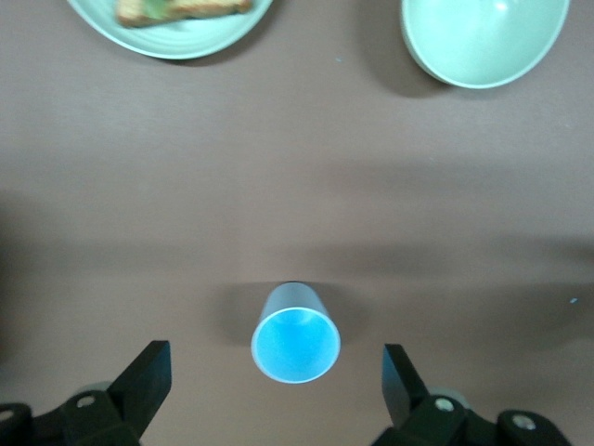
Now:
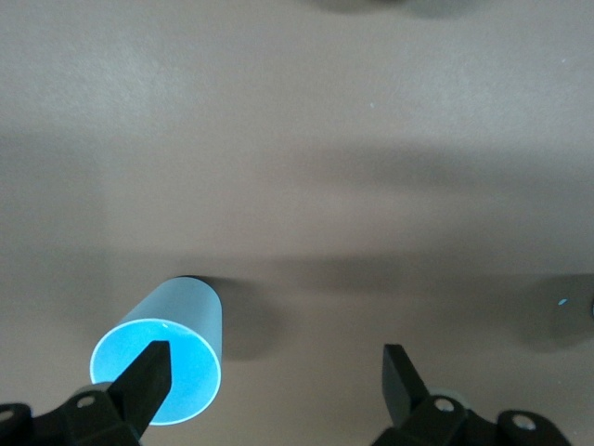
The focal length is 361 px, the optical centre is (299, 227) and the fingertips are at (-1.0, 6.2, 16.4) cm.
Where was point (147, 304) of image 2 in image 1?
[273, 301]
